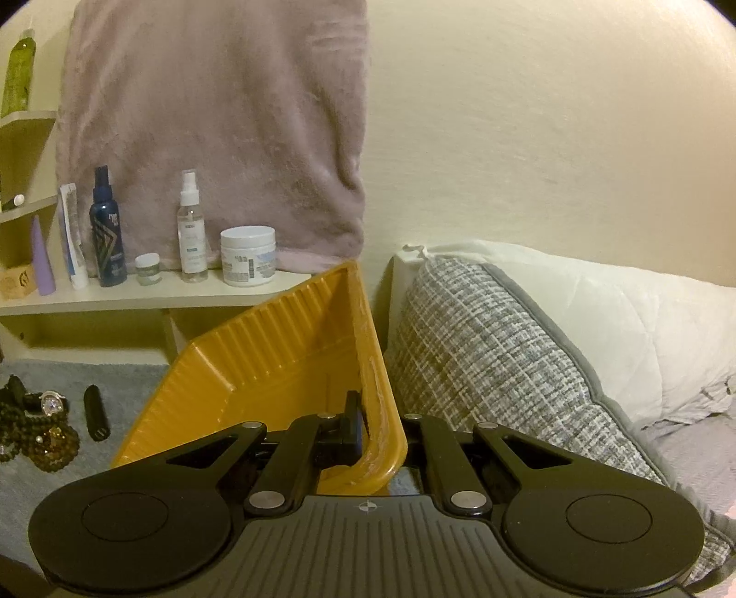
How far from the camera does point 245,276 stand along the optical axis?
35.2 centimetres

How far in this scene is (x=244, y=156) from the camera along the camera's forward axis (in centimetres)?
35.0

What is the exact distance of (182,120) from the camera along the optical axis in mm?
314

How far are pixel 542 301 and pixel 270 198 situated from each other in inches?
13.18

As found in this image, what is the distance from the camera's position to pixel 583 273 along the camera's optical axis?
0.390m

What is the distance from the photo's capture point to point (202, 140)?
330mm

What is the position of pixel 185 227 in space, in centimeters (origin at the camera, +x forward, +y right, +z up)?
(33.6, -20.2, 9.9)

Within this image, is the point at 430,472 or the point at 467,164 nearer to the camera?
the point at 430,472

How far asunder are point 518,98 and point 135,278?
60.2 centimetres

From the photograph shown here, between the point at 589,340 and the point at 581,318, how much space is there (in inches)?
1.17

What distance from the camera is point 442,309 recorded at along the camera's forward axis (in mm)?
289

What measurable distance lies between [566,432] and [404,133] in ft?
1.320

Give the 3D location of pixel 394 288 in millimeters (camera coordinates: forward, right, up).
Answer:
(476, 39, 38)

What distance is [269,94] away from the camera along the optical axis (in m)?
0.320

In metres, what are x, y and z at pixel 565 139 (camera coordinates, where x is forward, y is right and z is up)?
(0.445, 0.330, 0.293)

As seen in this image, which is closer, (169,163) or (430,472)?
(430,472)

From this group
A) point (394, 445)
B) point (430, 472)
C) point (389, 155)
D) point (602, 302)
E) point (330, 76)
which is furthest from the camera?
point (389, 155)

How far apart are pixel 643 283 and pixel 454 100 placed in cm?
41.8

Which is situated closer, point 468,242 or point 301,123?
point 301,123

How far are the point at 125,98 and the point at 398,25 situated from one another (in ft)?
1.208

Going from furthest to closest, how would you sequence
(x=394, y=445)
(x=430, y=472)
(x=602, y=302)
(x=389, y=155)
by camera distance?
(x=389, y=155) > (x=602, y=302) > (x=394, y=445) > (x=430, y=472)

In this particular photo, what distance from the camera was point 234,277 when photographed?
351mm

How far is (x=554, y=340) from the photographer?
23.0cm
